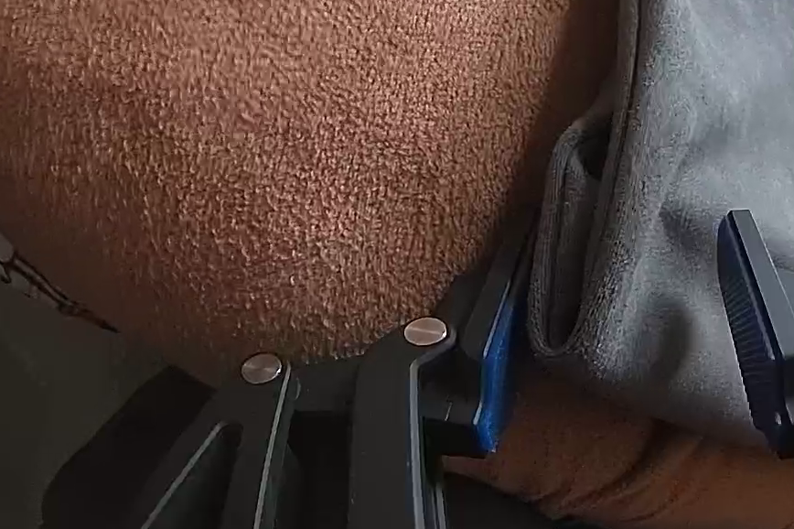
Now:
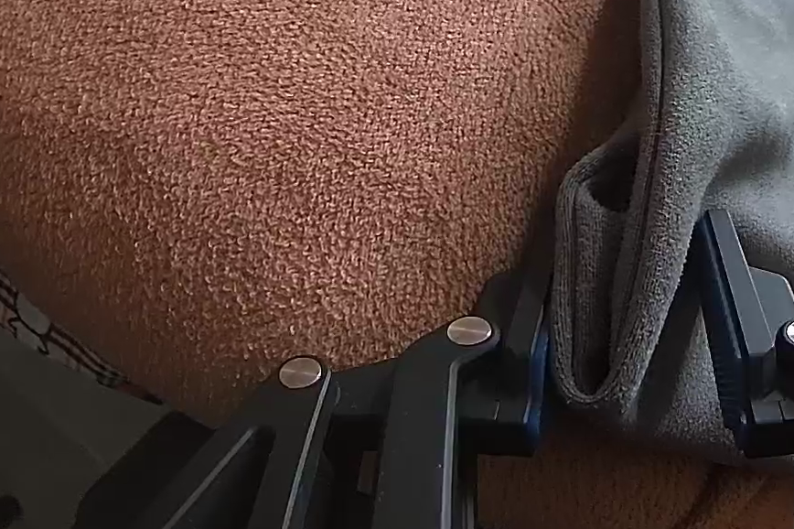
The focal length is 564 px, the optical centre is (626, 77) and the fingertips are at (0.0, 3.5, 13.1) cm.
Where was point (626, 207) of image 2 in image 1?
[600, 176]
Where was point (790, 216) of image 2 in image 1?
[752, 199]
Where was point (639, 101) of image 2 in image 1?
[613, 78]
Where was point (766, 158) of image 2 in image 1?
[723, 140]
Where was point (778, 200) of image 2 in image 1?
[739, 183]
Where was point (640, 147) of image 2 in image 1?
[613, 122]
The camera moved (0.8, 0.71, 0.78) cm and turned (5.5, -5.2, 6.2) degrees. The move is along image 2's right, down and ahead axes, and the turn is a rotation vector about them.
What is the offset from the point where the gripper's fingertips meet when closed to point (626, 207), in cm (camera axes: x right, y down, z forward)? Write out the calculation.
Same point in image 1: (600, 176)
Lens distortion: small
Without the rotation = (600, 176) rotated by (-5.5, 5.2, -6.2) degrees = (665, 232)
Shift in x = 665 − 626 = 39 px
Pixels from centre = 665 − 626 = 39 px
Depth = (focal length × move right − pixels from centre × move ahead) / shift = (564 × 0.8 − 39 × 0.78) / 39 = (451.2 − 30.42) / 39 = 420.78 / 39 = 10.8 cm
Right of the camera = (x − centre x) × depth / focal length = (626 − 626) × 10.8 / 564 = 0.0 cm
Down from the camera = (y − centre y) × depth / focal length = (207 − 77) × 10.8 / 564 = 2.5 cm
Offset = (right, down, depth) − fingertips = (0.0, 2.5, 10.8) − (0.0, 3.5, 13.1) = (0.0, -1.0, -2.3) cm
Would closing now pinch that exact spot? maybe
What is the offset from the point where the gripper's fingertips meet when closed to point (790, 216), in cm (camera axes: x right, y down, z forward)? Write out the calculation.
Same point in image 1: (752, 199)
Lens distortion: too large to triangulate
Depth ≈ 15.5 cm
Right of the camera ≈ 4.8 cm
Down from the camera ≈ 4.0 cm
Offset = (right, down, depth) − fingertips = (4.8, 4.0, 15.5) − (0.0, 3.5, 13.1) = (4.8, 0.5, 2.4) cm
Would closing now pinch that exact spot? no
